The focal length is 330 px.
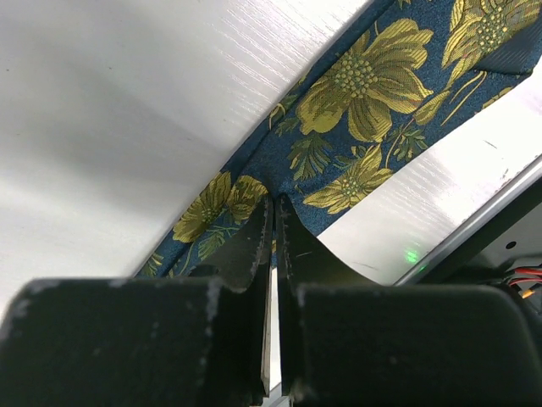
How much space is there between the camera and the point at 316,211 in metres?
0.171

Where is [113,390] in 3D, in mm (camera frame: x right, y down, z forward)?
(-14, 17, 30)

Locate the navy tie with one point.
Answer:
(356, 85)

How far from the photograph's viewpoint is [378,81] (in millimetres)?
144

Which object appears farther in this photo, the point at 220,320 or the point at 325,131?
the point at 325,131

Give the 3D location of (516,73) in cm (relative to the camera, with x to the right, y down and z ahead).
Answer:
(10.9, -5.9, 15.0)

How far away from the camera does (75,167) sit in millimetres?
150

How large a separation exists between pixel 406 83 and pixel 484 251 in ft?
0.373

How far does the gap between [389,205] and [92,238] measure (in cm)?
15.6

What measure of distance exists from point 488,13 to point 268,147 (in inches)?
4.10

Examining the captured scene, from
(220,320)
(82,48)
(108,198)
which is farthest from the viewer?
(108,198)

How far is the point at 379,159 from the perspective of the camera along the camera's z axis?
16.3 centimetres

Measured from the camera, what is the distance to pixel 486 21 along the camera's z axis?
137 millimetres

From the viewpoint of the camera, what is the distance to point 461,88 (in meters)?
0.151

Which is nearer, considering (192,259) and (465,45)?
(465,45)

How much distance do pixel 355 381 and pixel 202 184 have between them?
0.142 m

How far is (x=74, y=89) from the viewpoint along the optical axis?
137 millimetres

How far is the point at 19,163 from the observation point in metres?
0.146
